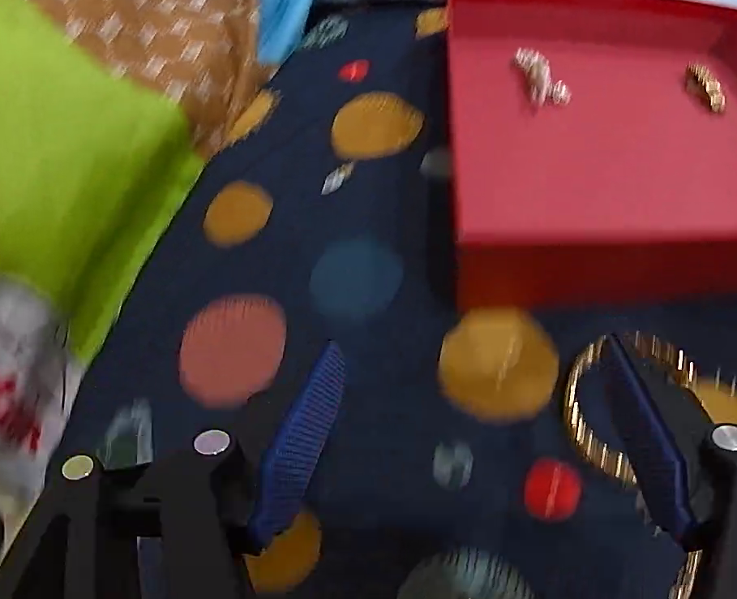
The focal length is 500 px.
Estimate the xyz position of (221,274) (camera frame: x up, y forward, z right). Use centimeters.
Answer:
(1.0, 22.9, -7.0)

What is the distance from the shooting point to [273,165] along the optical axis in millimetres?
269

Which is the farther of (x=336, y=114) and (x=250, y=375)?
(x=336, y=114)

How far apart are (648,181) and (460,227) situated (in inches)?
5.53

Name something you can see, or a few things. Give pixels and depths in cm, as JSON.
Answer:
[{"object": "red tray", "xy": [671, 252], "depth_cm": 15.7}]

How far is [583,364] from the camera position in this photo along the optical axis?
18.2cm

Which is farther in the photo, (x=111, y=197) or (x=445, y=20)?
(x=445, y=20)

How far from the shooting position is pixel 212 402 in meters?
0.193

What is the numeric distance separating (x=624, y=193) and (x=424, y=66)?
0.163 metres

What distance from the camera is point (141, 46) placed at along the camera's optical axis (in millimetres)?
257

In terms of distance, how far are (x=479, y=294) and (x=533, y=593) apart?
0.114 meters

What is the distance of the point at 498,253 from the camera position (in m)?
0.165

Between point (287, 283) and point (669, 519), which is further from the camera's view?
point (287, 283)

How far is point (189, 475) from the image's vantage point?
0.252 feet

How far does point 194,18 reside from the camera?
0.973 ft

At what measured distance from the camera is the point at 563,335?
190mm

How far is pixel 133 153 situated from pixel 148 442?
5.33 inches

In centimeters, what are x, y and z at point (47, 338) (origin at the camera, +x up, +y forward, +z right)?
(-2.4, 18.8, -14.4)
